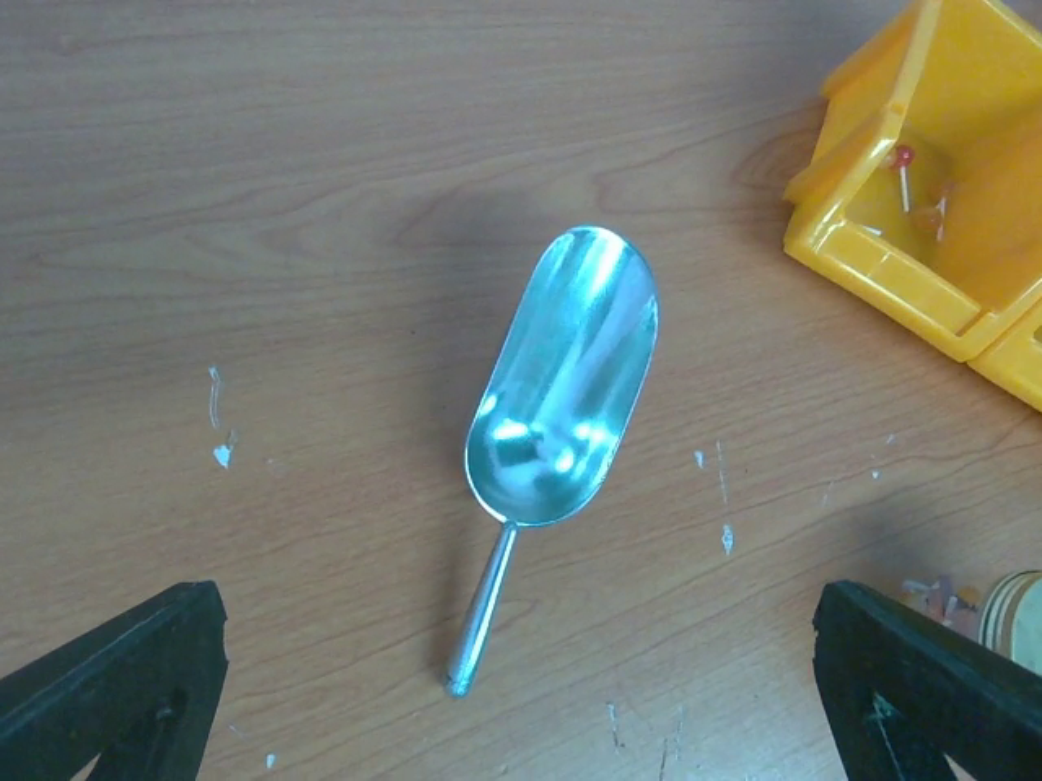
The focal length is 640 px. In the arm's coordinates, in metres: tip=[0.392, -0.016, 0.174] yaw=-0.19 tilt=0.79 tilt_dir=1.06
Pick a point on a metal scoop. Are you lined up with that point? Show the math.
Metal scoop: pixel (562, 391)
Spot straight below the gripper: (389, 607)
Error right in the picture ≈ 0.054 m
Error up in the picture ≈ 0.078 m
Picture right, in the arm's axes = (cos(yaw), sin(yaw)) = (cos(-0.19), sin(-0.19)) = (0.982, -0.189)
Picture up, in the arm's axes = (-sin(yaw), cos(yaw)) = (0.189, 0.982)
Move = error right · picture right + error up · picture up = 0.054 · (0.982, -0.189) + 0.078 · (0.189, 0.982) = (0.068, 0.066) m
New position = tip + move = (0.392, -0.016) + (0.068, 0.066) = (0.460, 0.050) m
Distance to move = √(0.068² + 0.066²) = 0.095 m
Lined up (within 0.02 m)? 0.095 ≥ 0.02, so no
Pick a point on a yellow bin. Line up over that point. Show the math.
Yellow bin: pixel (946, 85)
Spot straight below the gripper: (389, 607)
Error right in the picture ≈ 0.309 m
Error up in the picture ≈ 0.299 m
Picture right, in the arm's axes = (cos(yaw), sin(yaw)) = (cos(-0.19), sin(-0.19)) = (0.982, -0.189)
Picture up, in the arm's axes = (-sin(yaw), cos(yaw)) = (0.189, 0.982)
Move = error right · picture right + error up · picture up = 0.309 · (0.982, -0.189) + 0.299 · (0.189, 0.982) = (0.360, 0.235) m
New position = tip + move = (0.392, -0.016) + (0.360, 0.235) = (0.752, 0.219) m
Distance to move = √(0.360² + 0.235²) = 0.430 m
Lined up before the move (within 0.02 m)? 0.430 ≥ 0.02, so no
